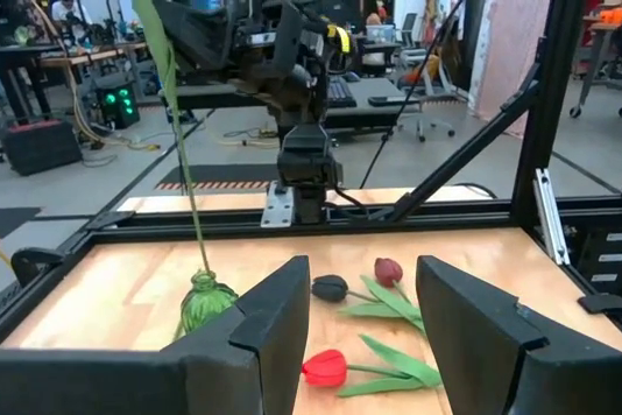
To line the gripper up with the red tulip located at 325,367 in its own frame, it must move 21.3 centimetres down.
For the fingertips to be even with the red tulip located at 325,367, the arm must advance 20.0 centimetres.
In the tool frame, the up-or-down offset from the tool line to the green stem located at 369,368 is 22.6 centimetres down.
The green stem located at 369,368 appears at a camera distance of 38.6 centimetres.
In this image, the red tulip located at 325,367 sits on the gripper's left.
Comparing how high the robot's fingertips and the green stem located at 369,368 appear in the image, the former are higher.
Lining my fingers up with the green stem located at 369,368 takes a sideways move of 2.9 centimetres to the right.
